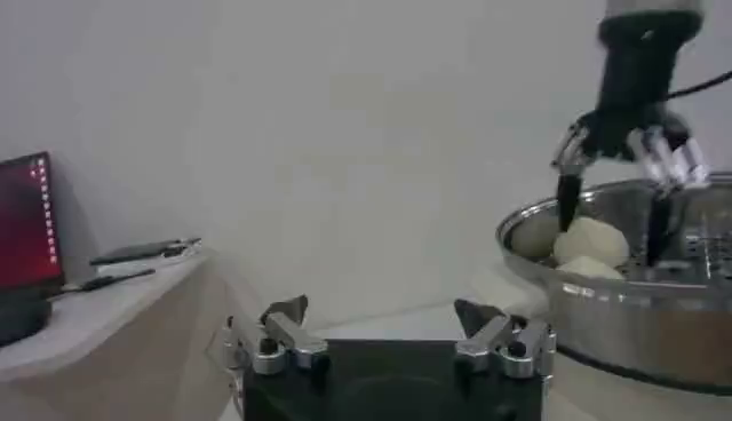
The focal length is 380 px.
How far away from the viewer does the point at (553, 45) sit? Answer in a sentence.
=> Along the camera's viewing axis, the point at (553, 45) is 609 millimetres out.
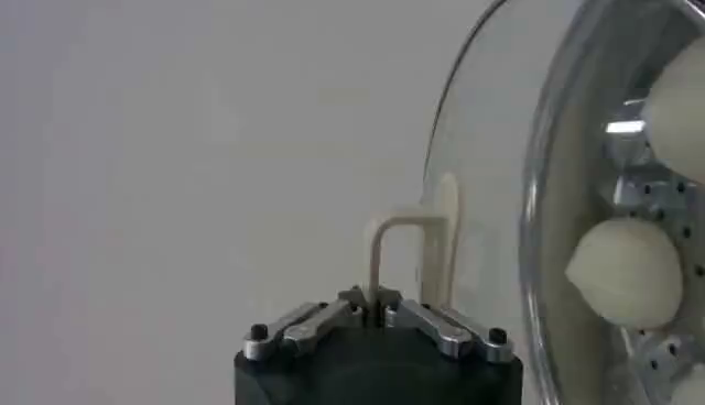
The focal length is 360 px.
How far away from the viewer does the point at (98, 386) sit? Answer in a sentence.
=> Along the camera's viewing axis, the point at (98, 386) is 618 millimetres out.
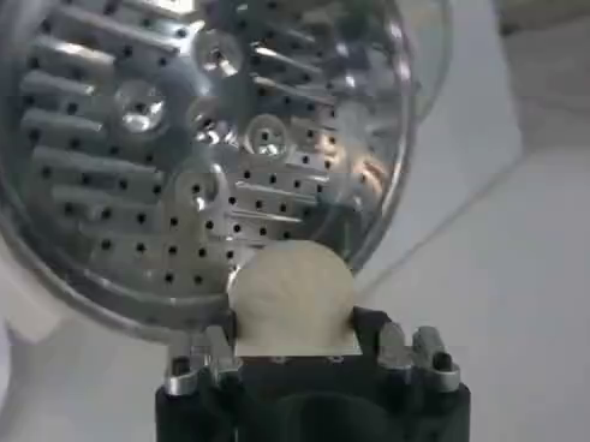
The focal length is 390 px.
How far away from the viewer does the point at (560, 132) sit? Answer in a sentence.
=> Along the camera's viewing axis, the point at (560, 132) is 768 millimetres out.
